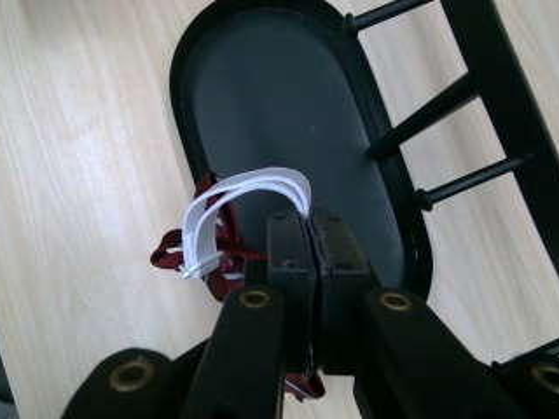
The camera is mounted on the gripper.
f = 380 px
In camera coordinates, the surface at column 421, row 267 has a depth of 30.2 centimetres.
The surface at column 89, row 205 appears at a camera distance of 30.5 centimetres.
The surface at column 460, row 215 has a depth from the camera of 32.1 centimetres.
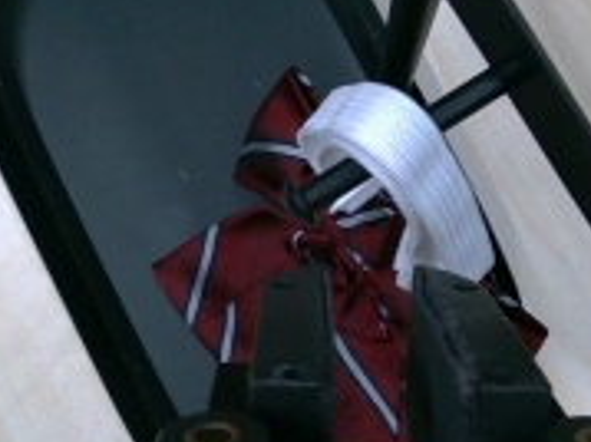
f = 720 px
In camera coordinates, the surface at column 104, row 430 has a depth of 29.2 centimetres.
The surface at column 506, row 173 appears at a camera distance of 29.4 centimetres.
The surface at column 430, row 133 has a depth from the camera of 10.9 centimetres.
